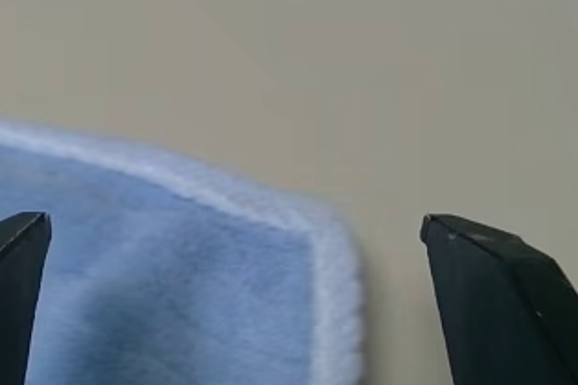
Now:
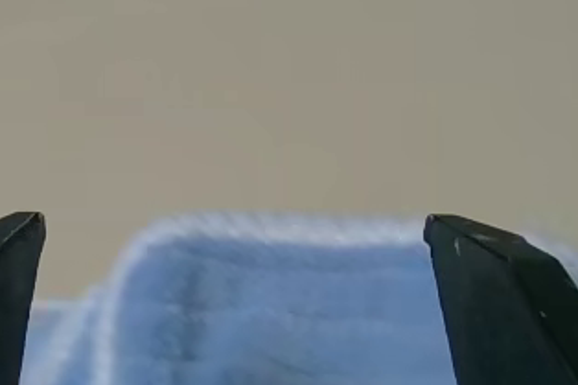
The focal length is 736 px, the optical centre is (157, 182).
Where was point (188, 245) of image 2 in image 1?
moved
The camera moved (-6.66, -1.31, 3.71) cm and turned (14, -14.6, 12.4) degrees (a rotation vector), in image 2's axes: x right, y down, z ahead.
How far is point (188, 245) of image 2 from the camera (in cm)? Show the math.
Match in image 1: it moved, so can't triangulate
Depth by eye ~ 19.0 cm
